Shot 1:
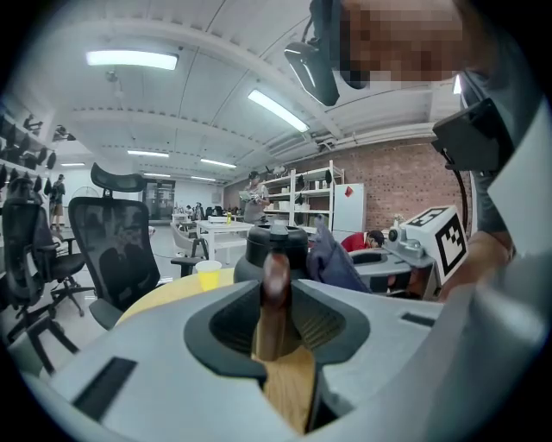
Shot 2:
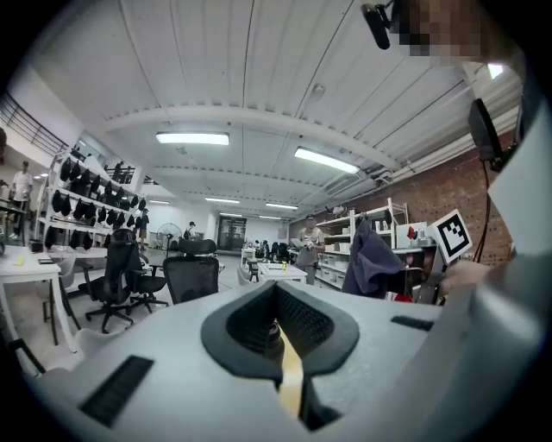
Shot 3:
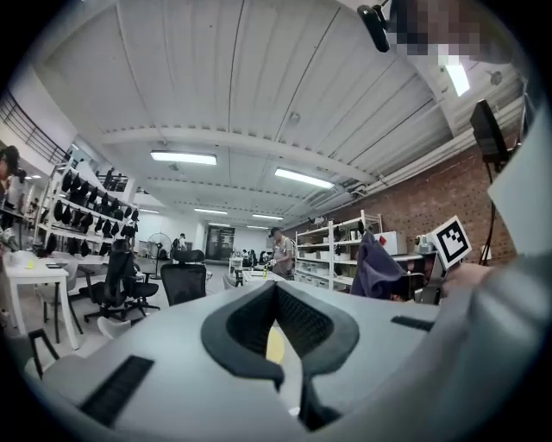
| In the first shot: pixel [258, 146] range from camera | 3.4 m |
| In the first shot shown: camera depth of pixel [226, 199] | 5.6 m |
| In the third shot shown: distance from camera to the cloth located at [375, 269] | 0.2 m |
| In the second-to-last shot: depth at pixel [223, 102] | 1.3 m |
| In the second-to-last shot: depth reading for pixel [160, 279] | 1.5 m |
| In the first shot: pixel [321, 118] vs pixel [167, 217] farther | pixel [167, 217] |
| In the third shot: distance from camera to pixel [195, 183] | 3.3 m |
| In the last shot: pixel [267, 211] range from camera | 5.4 m |
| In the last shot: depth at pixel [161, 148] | 1.9 m |
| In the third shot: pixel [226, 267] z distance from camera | 5.5 m |
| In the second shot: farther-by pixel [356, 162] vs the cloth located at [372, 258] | 2.1 m |
